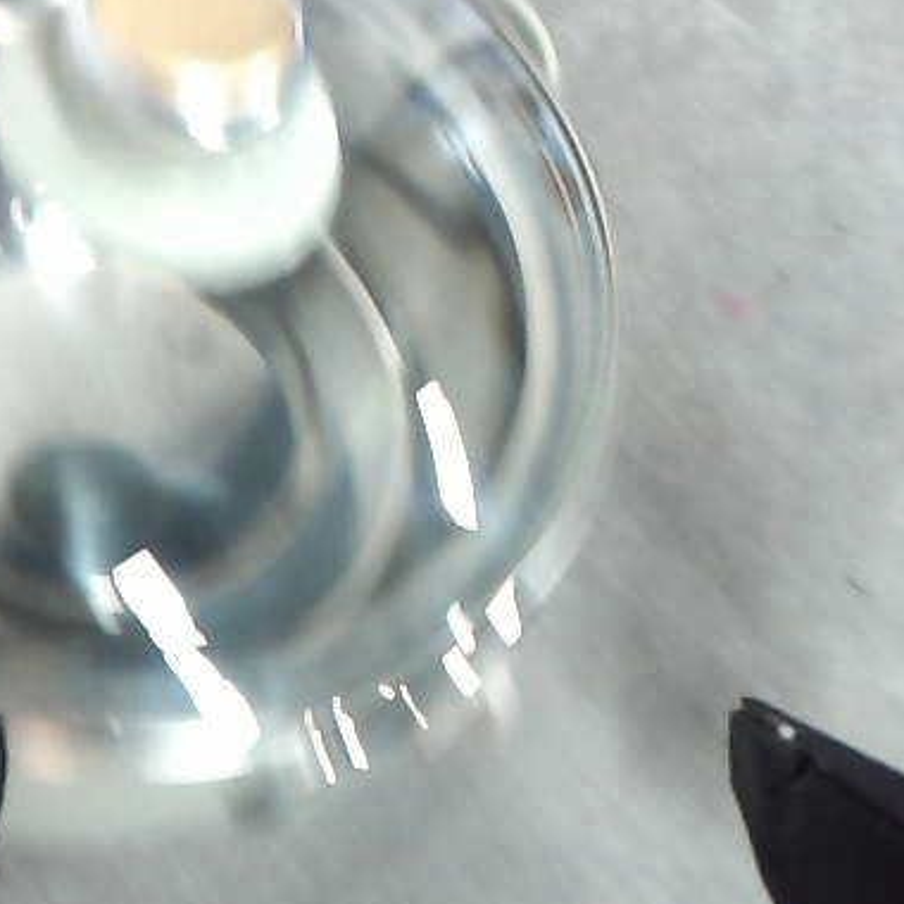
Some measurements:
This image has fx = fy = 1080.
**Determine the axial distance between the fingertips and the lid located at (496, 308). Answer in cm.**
19.9 cm

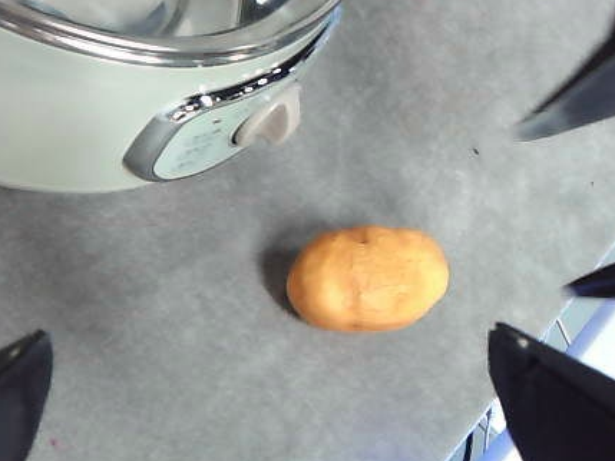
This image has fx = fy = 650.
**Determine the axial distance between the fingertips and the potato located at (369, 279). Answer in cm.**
20.0 cm

